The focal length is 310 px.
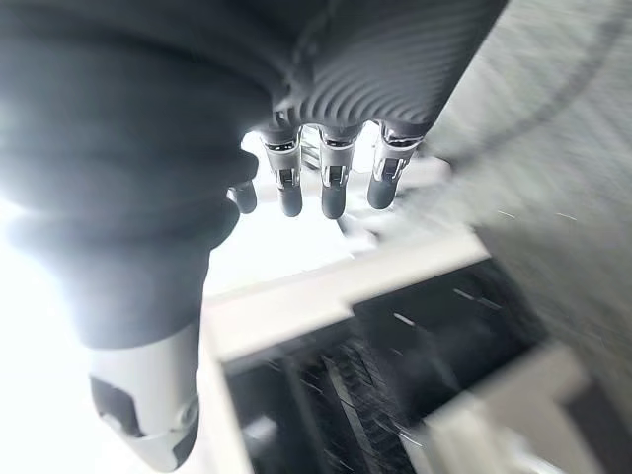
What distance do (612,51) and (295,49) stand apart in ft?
2.543

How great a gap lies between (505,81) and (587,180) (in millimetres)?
273

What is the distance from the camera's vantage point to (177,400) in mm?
84

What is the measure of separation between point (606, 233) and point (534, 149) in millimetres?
217

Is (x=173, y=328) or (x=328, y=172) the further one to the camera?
(x=328, y=172)

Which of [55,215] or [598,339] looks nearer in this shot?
[55,215]

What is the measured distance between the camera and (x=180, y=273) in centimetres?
6.6

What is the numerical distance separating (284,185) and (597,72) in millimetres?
726

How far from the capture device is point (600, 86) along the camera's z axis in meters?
0.548

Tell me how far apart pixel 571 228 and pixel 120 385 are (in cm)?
83.2

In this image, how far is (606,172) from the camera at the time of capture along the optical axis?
572 millimetres

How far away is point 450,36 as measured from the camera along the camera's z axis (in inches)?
2.64

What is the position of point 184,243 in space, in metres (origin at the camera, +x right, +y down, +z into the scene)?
(-0.024, -0.002, 0.064)

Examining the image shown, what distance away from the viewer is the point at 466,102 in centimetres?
76.9

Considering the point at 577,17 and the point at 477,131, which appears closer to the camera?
the point at 577,17

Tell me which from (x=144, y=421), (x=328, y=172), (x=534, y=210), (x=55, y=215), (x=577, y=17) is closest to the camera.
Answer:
(x=55, y=215)

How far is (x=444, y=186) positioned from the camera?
876 mm

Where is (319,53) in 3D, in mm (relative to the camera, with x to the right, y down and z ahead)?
(4, -42, 65)

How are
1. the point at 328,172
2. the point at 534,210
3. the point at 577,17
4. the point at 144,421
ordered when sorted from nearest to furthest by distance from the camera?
the point at 144,421 → the point at 328,172 → the point at 577,17 → the point at 534,210

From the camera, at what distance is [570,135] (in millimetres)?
607

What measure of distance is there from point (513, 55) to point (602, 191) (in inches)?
13.11

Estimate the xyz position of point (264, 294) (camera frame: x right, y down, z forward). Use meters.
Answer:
(-0.069, 0.076, 0.572)

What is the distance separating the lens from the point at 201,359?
46.6 centimetres
